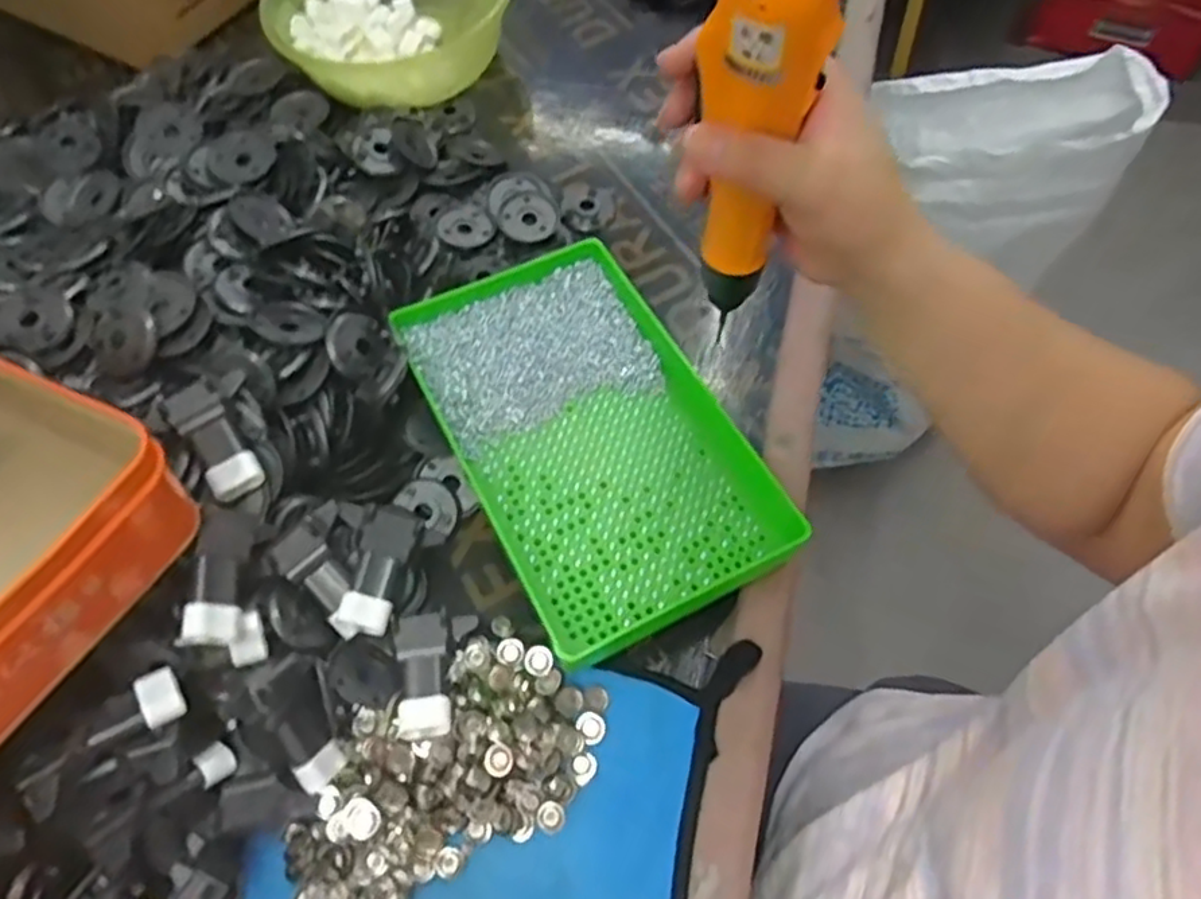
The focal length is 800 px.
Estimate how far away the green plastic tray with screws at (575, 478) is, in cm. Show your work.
Opposite edges: (514, 267), (693, 613)
Physical span ≈ 23.0 cm
Span in pixels = √((693 - 514)² + (613 - 267)²) = 390 px
Depth = focal length · physical span / span in pixels = 800 · 23.0 / 390 = 47.2 cm
